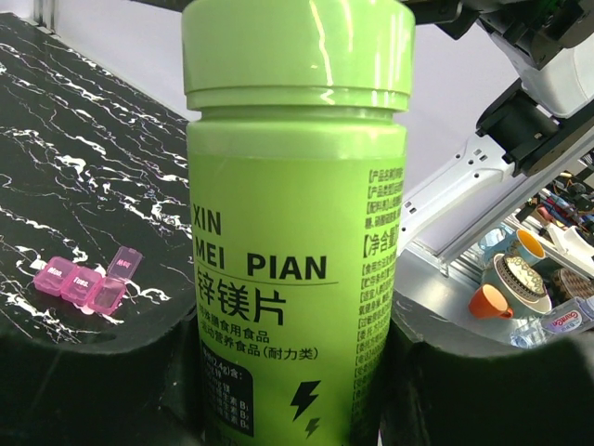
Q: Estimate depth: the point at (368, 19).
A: 63 millimetres
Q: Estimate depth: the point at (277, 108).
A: 65 millimetres
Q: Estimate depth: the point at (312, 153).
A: 63 millimetres
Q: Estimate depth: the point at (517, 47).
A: 244 millimetres
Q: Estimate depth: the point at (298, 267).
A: 69 millimetres
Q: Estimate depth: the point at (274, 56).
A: 61 millimetres
